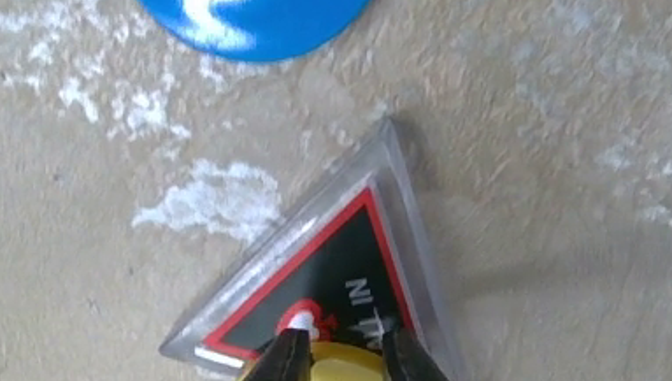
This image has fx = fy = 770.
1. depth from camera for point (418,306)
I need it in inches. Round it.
About 6 inches from the camera.
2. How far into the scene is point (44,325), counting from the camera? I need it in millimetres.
Looks like 181 millimetres.
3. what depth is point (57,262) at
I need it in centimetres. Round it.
Roughly 17 centimetres.
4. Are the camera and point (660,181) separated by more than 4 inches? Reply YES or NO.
YES.
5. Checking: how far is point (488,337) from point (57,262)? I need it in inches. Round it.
I'd say 4 inches.
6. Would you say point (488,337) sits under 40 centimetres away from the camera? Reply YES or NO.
YES.
